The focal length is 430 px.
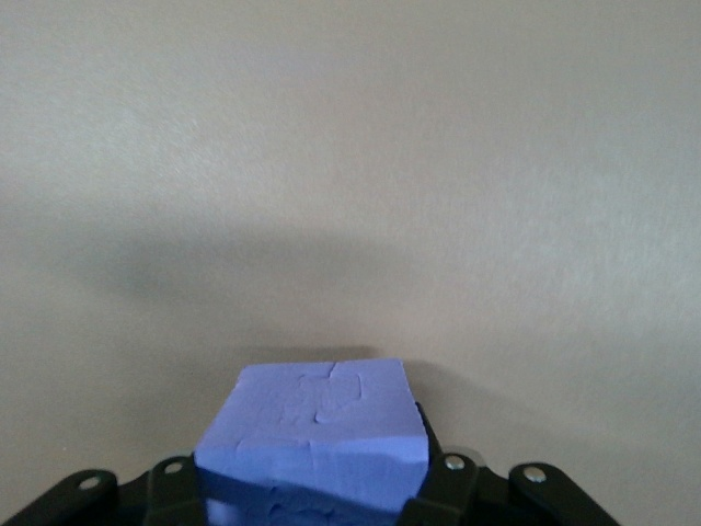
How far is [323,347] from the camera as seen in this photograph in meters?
0.19

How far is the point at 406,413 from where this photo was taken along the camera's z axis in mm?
124

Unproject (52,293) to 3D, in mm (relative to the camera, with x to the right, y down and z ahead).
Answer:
(-146, 14, 204)

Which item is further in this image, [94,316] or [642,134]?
[94,316]

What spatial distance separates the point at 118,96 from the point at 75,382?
138 mm

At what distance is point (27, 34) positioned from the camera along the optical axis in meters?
0.20

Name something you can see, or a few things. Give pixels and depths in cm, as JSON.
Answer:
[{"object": "purple block", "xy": [311, 433], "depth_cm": 11.7}]

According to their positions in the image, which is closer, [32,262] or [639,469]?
[639,469]

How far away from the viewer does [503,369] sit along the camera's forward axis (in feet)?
0.59

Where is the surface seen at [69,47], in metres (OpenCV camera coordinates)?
(-0.132, -0.101, 0.196)

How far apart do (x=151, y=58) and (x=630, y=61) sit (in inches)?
8.05

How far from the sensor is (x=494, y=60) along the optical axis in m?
0.17

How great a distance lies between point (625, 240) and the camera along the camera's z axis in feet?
0.56

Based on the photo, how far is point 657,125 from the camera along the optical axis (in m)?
0.17

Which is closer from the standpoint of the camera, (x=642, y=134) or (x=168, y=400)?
(x=642, y=134)

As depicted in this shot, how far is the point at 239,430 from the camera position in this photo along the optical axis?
12.1 centimetres

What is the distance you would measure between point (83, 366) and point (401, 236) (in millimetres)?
165
